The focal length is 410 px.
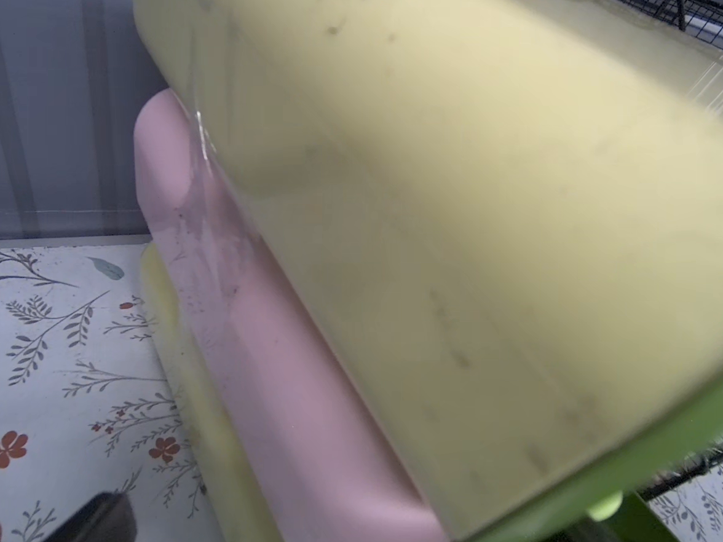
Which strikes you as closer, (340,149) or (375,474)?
(340,149)

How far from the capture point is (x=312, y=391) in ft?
0.337

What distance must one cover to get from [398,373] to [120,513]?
0.233 feet

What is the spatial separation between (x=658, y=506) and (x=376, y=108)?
0.363m

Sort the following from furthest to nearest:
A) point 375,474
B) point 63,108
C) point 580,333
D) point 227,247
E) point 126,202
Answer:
point 126,202 > point 63,108 > point 227,247 > point 375,474 > point 580,333

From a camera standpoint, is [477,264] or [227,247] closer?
[477,264]

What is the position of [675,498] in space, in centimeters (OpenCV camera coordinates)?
(22.3, 15.3, 31.8)

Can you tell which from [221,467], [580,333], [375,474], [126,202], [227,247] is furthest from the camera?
[126,202]

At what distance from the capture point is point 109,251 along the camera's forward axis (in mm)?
298

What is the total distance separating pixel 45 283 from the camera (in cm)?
26.1

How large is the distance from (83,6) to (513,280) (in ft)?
0.994

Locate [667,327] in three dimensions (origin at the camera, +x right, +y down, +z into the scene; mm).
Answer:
(30, 5, 43)

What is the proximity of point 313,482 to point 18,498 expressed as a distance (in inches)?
7.00

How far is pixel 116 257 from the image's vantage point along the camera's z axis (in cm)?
29.7

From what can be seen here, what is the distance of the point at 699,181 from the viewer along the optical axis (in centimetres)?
4.7

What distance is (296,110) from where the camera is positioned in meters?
0.078

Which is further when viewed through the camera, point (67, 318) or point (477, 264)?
point (67, 318)

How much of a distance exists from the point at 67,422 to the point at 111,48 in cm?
21.8

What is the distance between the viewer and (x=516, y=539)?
61 millimetres

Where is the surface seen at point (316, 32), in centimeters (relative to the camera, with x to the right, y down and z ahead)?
(-0.8, -3.9, 7.3)

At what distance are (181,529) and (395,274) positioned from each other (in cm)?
20.0

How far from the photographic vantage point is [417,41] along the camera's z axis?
0.063 m

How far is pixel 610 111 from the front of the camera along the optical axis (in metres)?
0.052
